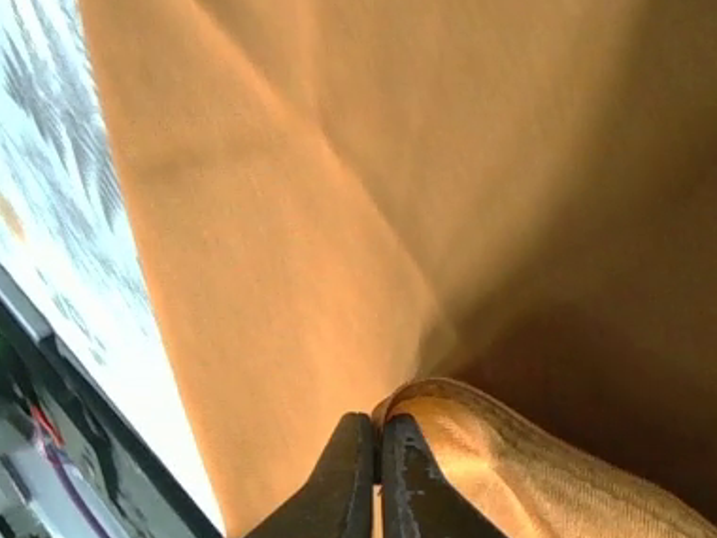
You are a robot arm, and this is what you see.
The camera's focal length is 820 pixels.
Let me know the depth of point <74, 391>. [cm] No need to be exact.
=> Estimated at 42 cm.
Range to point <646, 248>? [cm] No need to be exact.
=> The camera is 11 cm from point <646, 248>.
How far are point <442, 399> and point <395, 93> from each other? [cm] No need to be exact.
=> 5 cm or so.
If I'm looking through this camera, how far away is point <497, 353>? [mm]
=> I'd estimate 138 mm.
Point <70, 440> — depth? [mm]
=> The depth is 456 mm.
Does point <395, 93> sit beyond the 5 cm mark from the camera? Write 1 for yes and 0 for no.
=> 1
